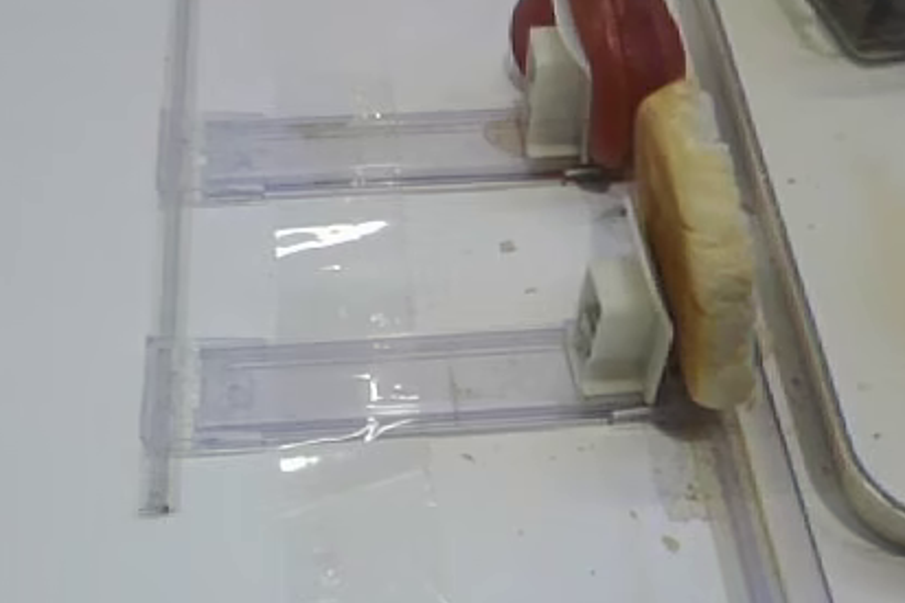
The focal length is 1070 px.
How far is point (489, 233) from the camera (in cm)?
36.7
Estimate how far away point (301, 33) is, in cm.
42.0
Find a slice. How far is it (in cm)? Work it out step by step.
Position in the image: (691, 198)
Opposite edges: (660, 91), (743, 403)
Apparent size = √((743 − 660)² + (403 − 91)²) = 323 px
Physical size ≈ 8.6 cm
Distance from the camera = focal length × physical size / apparent size = 1070 × 8.6 / 323 = 28.5 cm
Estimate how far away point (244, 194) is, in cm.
37.7
